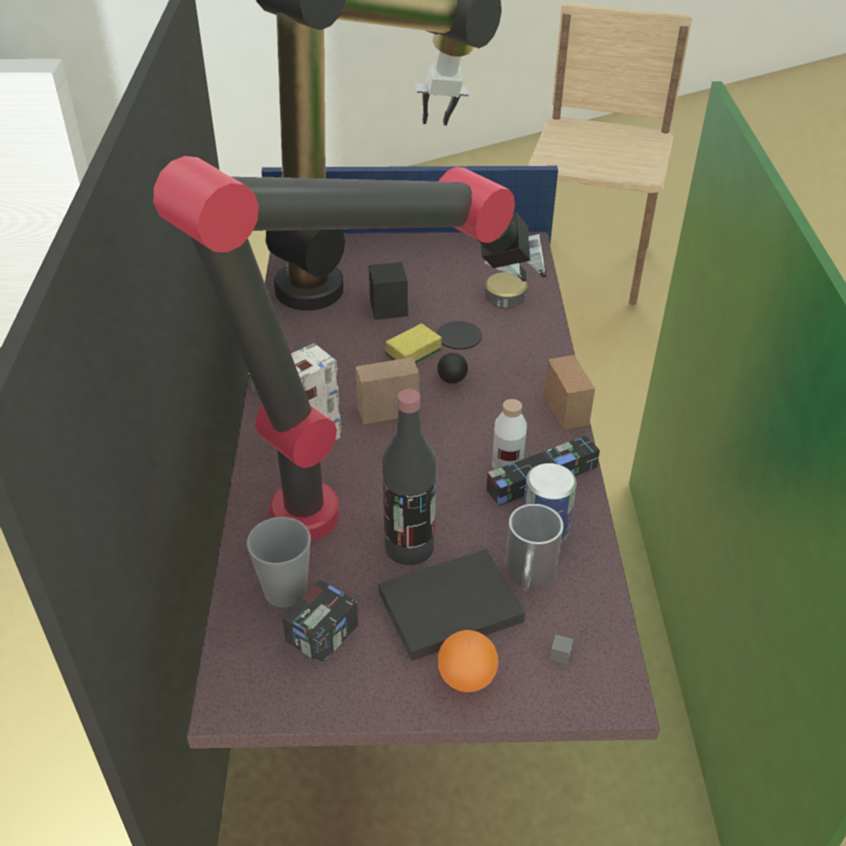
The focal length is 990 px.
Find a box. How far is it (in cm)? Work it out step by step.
Position in the image: (388, 290)
Opposite edges: (387, 263), (390, 318)
Size in pixels = sqrt((390 - 387)**2 + (318 - 263)**2) = 55 px
Actual size ~ 10.5 cm
Distance from the camera = focal length * actual size / size in pixels = 990 * 10.5 / 55 = 189.0 cm
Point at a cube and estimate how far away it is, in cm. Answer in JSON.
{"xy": [561, 649], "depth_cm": 134.1}
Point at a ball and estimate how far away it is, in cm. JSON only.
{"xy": [452, 368], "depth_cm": 176.3}
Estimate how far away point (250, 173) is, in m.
3.83
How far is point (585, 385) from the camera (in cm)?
166.9
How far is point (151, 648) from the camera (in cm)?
148.5
